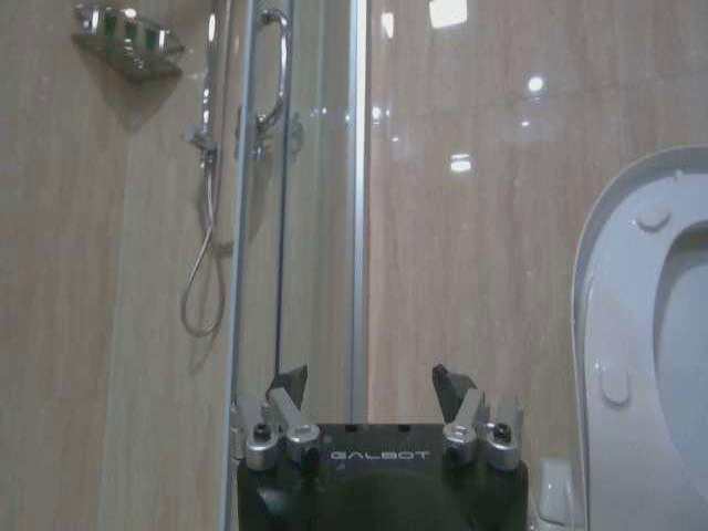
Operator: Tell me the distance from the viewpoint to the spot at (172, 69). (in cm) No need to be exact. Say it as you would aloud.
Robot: one hundred twenty-one centimetres
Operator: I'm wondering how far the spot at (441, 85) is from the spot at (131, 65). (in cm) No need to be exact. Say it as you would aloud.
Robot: one hundred two centimetres
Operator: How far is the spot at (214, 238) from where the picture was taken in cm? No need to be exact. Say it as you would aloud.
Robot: one hundred ten centimetres
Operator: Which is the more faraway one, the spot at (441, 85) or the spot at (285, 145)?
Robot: the spot at (441, 85)
